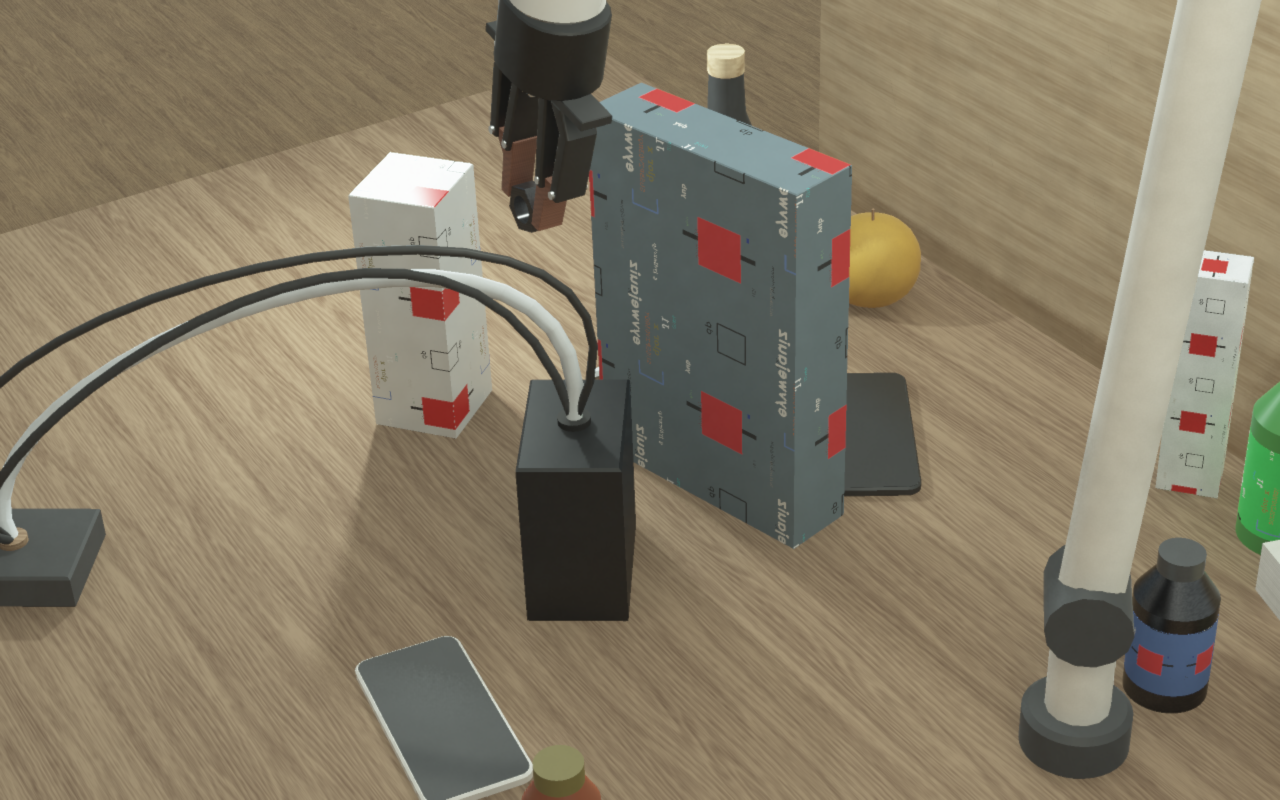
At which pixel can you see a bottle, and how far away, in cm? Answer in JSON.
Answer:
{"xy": [1172, 630], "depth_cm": 136.7}

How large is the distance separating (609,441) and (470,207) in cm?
28.3

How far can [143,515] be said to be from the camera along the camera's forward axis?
5.330ft

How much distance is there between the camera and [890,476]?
1621 mm

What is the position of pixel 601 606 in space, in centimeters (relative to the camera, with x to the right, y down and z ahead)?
(-2.7, 14.4, 149.3)

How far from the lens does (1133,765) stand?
1.365m

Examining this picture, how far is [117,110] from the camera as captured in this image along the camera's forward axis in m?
4.352

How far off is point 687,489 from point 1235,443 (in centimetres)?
70.5

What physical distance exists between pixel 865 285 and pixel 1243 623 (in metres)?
0.466

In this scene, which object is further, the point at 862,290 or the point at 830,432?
the point at 862,290

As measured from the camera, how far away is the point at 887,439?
5.452 ft

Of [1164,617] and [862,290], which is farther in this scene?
[862,290]

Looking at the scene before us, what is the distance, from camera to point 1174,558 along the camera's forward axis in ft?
4.461

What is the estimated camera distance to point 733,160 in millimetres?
1445

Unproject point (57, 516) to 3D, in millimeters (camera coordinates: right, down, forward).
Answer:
(-429, 86, 1581)

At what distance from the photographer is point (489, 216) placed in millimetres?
2000

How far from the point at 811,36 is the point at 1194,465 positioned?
120.68 inches

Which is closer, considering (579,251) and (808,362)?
(808,362)
